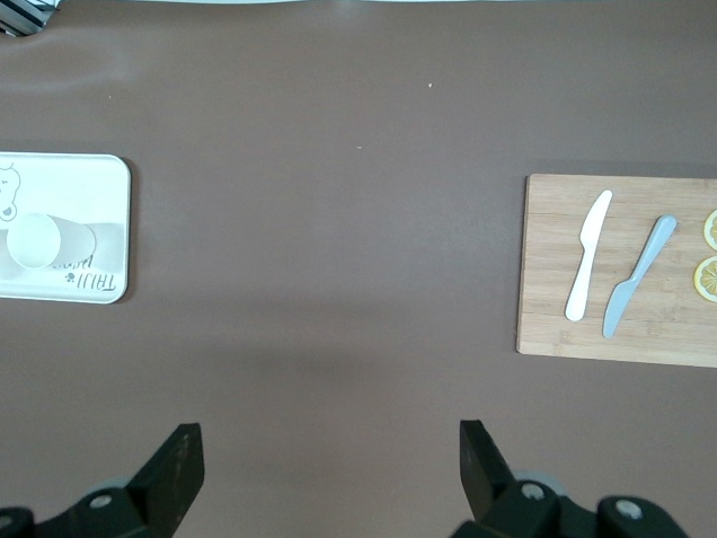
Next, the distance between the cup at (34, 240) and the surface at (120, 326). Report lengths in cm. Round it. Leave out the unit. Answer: 16
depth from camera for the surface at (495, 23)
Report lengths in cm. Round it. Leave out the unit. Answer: 58
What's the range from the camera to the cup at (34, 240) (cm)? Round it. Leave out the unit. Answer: 58
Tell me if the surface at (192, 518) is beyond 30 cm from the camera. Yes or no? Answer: yes
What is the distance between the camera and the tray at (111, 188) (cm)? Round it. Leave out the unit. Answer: 65
